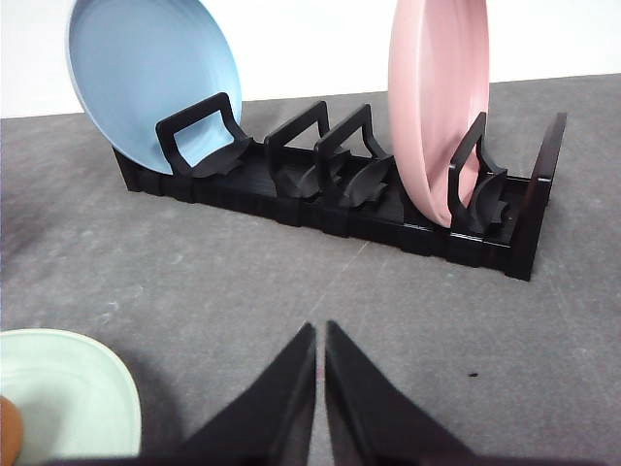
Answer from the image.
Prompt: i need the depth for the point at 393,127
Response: 0.260m

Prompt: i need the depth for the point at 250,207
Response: 0.407m

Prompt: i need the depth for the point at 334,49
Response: 0.662m

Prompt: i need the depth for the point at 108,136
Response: 0.393m

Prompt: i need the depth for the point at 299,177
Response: 0.453m

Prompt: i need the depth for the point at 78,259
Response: 0.374m

